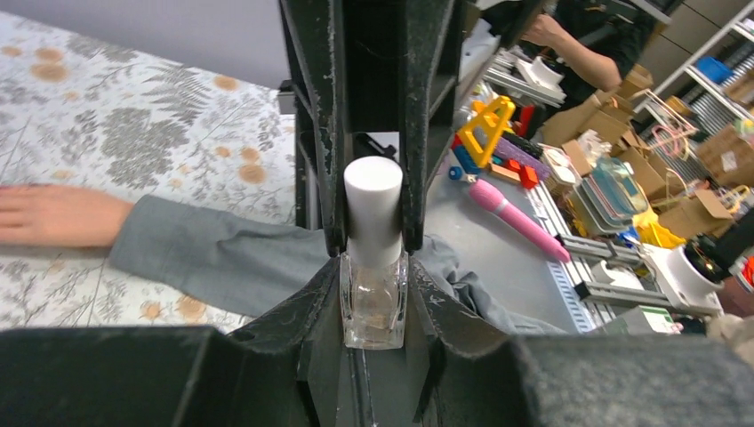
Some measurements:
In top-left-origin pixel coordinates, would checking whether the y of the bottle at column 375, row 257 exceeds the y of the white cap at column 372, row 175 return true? yes
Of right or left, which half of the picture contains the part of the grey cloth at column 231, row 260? left
